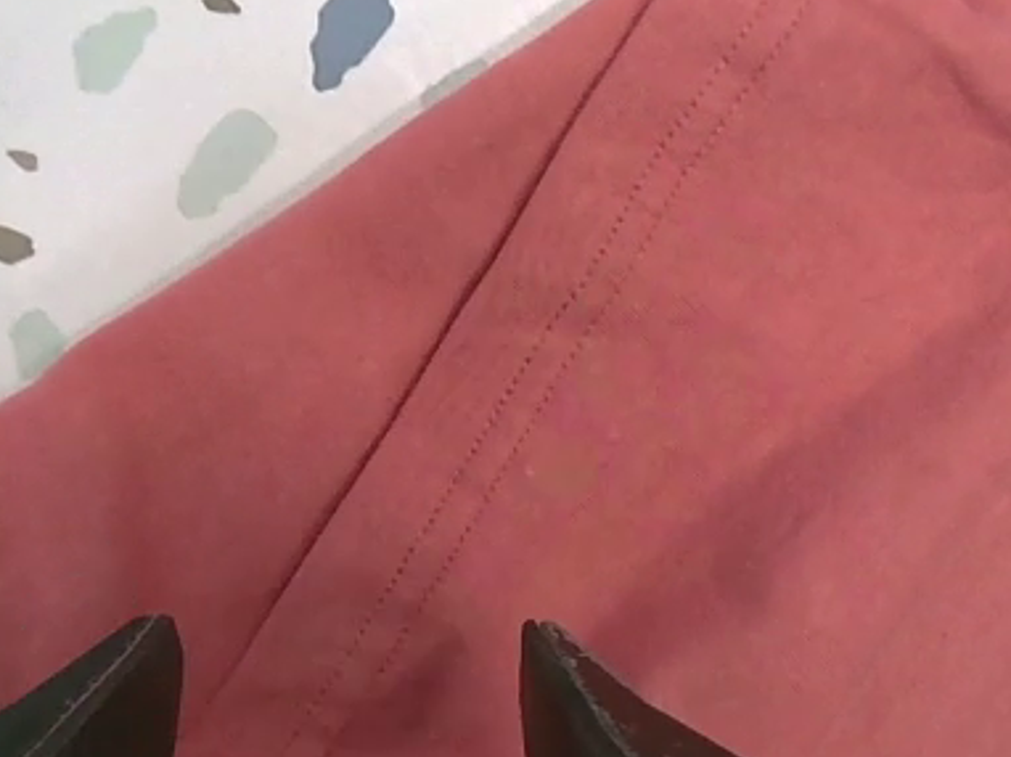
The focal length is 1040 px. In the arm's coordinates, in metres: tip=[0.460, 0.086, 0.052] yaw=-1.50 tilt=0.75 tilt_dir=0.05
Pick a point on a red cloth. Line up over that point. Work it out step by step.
Red cloth: pixel (766, 342)
Going straight down, the gripper lands at: (348, 599)
Offset right in the image ≈ 0.074 m
Offset up in the image ≈ 0.044 m
Image right, in the arm's axes = (cos(yaw), sin(yaw)) = (cos(-1.50), sin(-1.50)) = (0.071, -0.997)
Image up, in the arm's axes = (-sin(yaw), cos(yaw)) = (0.997, 0.071)
Move = offset right × image right + offset up × image up = 0.074 × (0.071, -0.997) + 0.044 × (0.997, 0.071) = (0.049, -0.071) m
New position = tip + move = (0.460, 0.086) + (0.049, -0.071) = (0.509, 0.015) m
Length of the move = √(0.049² + (-0.071)²) = 0.086 m
Lined up to begin with (within 0.02 m)? 0.086 ≥ 0.02, so no
